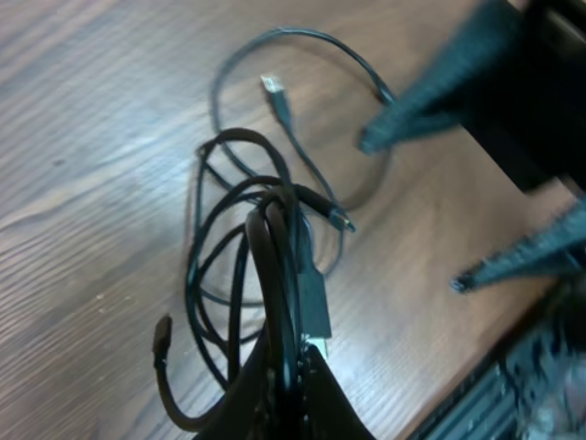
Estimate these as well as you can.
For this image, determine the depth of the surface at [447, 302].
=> 39.8 cm
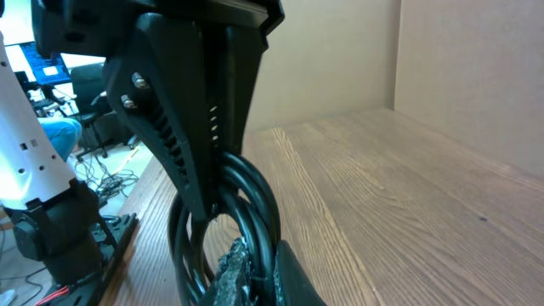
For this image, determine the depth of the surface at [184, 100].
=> 10.2 cm
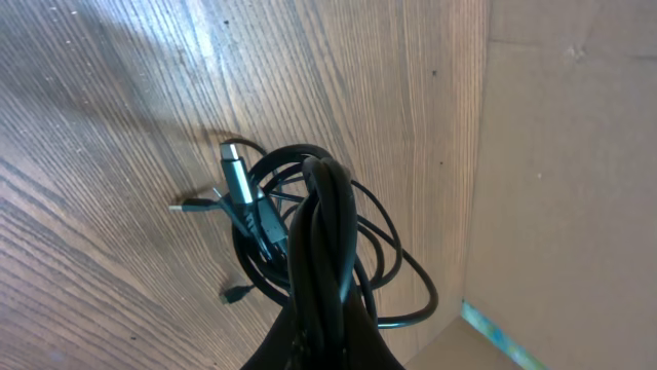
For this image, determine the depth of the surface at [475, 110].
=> 54.0 cm
